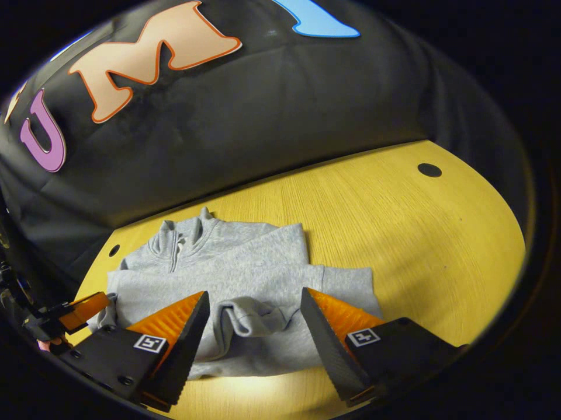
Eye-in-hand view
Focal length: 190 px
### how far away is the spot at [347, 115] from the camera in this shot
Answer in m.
0.340

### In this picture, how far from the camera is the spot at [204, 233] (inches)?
12.4

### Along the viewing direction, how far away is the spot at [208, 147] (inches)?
13.9

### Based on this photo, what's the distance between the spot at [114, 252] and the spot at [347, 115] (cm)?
73.3

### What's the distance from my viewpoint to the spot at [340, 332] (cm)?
8.0

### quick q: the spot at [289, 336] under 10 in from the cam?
yes

